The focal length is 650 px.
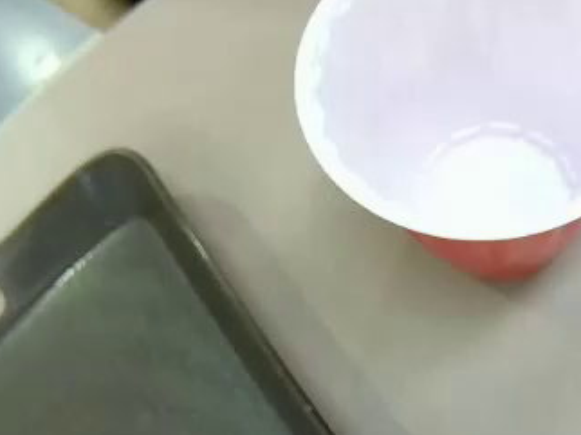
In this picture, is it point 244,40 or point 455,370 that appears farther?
point 244,40

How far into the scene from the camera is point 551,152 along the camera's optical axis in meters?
0.230

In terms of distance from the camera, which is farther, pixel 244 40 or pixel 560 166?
pixel 244 40

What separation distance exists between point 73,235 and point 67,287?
0.022 metres

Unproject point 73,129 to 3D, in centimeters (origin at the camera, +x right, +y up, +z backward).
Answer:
(-10.6, 4.4, -30.7)

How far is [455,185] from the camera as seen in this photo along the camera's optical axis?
0.777ft

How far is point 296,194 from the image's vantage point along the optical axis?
0.268 meters

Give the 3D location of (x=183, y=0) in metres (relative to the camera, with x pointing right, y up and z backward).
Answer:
(-0.057, 0.112, -0.325)

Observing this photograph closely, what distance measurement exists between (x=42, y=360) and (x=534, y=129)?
0.218m

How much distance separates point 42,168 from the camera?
301 mm

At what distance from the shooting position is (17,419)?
0.253 meters

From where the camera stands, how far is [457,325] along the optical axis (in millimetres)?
232

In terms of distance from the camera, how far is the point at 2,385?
0.260 metres

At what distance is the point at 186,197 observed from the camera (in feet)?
0.915

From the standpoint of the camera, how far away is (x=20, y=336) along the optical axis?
26.6cm

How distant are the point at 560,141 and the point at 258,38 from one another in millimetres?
149

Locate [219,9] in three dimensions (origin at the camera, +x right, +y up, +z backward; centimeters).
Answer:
(-3.7, 10.4, -31.7)

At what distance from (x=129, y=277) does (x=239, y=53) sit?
115 millimetres

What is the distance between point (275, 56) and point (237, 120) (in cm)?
3.6

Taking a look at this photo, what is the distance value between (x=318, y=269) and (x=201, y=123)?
0.293 feet
